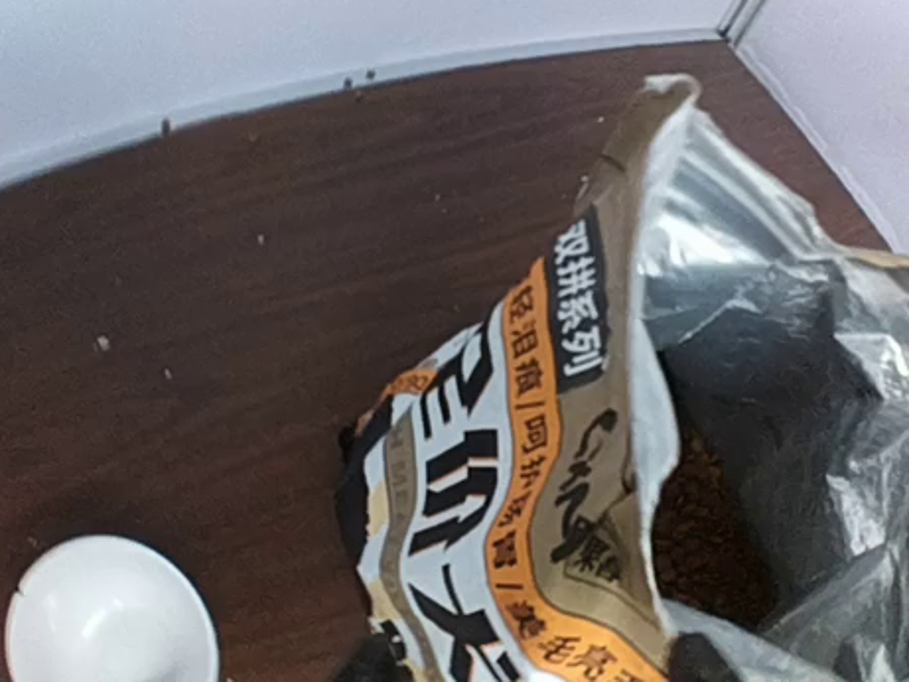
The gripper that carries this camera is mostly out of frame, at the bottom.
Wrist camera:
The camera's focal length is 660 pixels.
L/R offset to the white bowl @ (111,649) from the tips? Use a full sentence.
In the left-right direction, the white bowl is displaced from the claw by 24.0 centimeters to the left.
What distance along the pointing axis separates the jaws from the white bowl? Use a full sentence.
Counting only the direction the gripper points, the white bowl is ahead of the jaw tips by 12.7 centimeters.
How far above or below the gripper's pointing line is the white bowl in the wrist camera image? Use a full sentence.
To bring the jaws onto the white bowl vertically in the wrist view, the gripper should travel 20.3 centimeters down.
